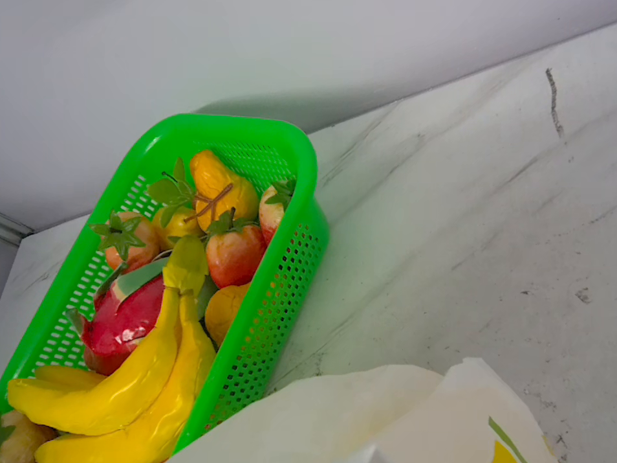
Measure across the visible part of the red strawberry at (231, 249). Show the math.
Actual size ≈ 6.2 cm
Edges: (214, 283), (247, 220)
Size in the image = sqrt((247 - 214)^2 + (283 - 220)^2) = 71 px
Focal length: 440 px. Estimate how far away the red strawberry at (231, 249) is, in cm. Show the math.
Distance = focal length * actual size / size in the image = 440 * 6.2 / 71 = 38.4 cm
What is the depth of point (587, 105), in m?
0.35
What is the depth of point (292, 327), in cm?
40.0
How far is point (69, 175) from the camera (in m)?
0.63
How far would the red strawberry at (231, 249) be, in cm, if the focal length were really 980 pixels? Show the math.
Distance = focal length * actual size / size in the image = 980 * 6.2 / 71 = 85.6 cm
